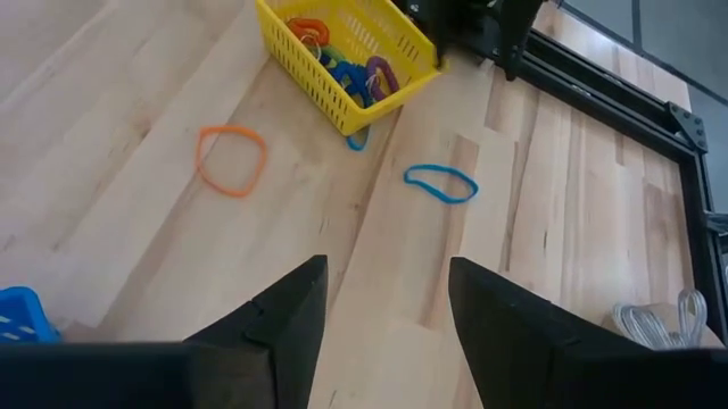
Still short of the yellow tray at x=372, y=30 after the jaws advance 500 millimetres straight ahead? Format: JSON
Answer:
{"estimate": false}
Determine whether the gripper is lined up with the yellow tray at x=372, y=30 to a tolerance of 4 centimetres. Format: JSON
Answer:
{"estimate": false}
